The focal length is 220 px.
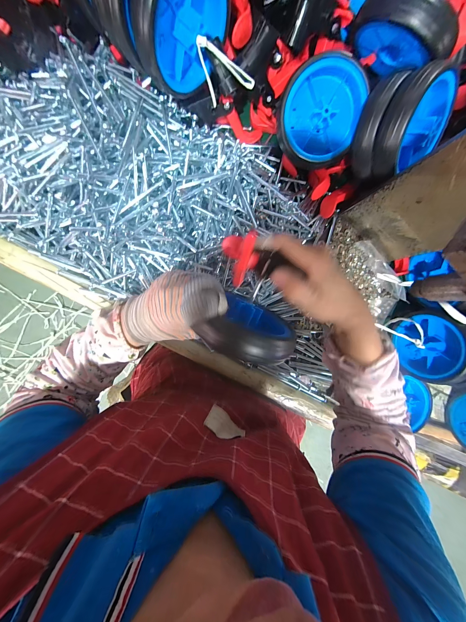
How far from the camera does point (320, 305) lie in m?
0.226

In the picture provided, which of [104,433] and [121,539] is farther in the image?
[104,433]

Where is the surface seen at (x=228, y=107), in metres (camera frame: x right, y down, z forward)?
(-0.007, -0.331, 0.359)

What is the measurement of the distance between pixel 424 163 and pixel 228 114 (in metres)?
0.298

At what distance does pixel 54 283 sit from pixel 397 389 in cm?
53.5

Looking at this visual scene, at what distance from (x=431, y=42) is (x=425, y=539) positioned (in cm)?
55.0

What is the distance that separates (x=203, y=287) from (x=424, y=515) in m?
0.310

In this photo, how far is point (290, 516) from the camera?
7.58 inches

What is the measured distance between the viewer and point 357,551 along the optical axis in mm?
181

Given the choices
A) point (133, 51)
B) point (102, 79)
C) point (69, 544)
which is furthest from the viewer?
point (102, 79)

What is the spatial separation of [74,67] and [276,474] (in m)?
0.574

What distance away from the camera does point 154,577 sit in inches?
5.55

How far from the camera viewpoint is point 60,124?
30.6 cm

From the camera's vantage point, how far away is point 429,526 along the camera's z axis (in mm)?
212

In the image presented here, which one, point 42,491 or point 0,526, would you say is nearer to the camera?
point 0,526

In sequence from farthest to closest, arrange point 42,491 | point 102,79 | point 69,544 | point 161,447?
point 102,79
point 161,447
point 42,491
point 69,544

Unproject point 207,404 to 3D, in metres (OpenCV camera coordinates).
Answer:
(-0.037, 0.136, 0.321)

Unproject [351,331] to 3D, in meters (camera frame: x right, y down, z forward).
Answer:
(0.138, 0.024, 0.255)

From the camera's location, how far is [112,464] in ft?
0.671

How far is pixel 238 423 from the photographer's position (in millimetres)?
332

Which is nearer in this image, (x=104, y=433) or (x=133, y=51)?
(x=104, y=433)

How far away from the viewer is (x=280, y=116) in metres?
0.329

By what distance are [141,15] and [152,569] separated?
0.491 metres
